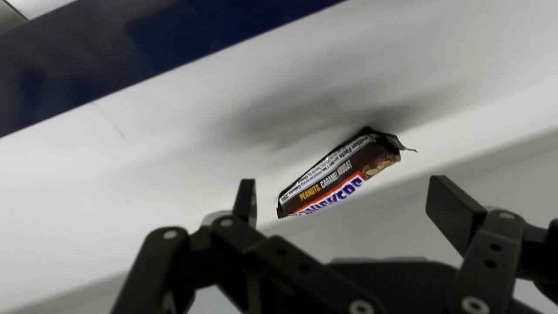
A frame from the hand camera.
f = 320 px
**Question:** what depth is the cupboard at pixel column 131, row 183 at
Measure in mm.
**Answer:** Looks like 197 mm.

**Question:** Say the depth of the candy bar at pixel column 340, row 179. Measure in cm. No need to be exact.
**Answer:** 23 cm from the camera.

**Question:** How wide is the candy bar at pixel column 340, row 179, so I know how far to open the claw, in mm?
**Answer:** Just about 34 mm.

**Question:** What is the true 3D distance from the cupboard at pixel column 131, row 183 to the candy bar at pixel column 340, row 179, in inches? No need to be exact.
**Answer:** About 5 in apart.

